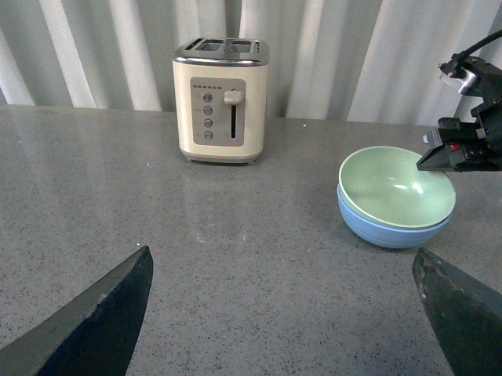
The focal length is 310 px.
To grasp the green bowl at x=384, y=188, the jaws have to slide right.
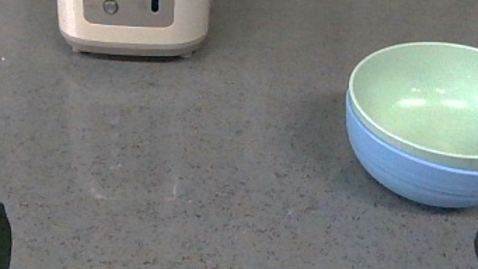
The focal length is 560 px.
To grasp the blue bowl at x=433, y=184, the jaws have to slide right.
